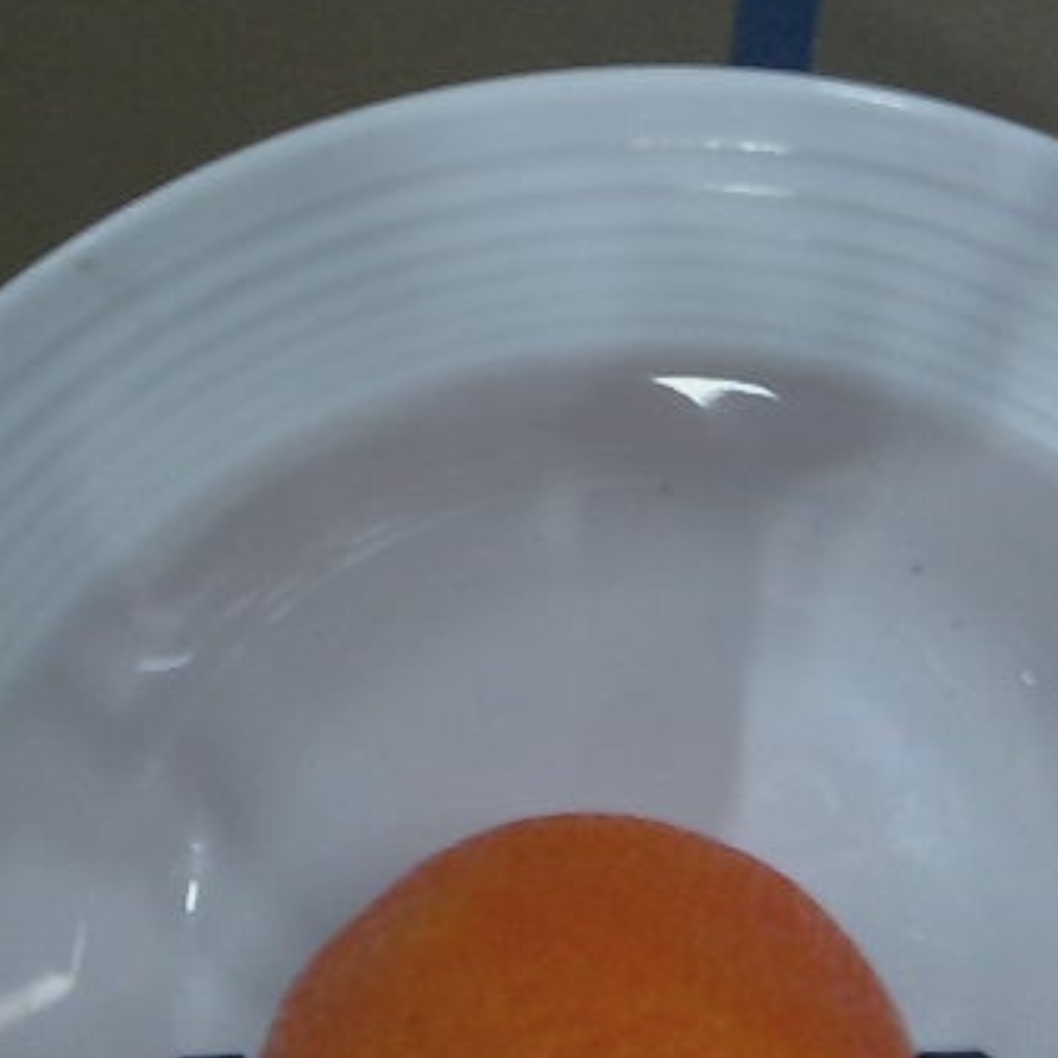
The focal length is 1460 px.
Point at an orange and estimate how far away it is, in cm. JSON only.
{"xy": [568, 943], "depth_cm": 13.2}
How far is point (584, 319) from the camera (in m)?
0.150
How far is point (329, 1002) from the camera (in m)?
0.137
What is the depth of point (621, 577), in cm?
17.1
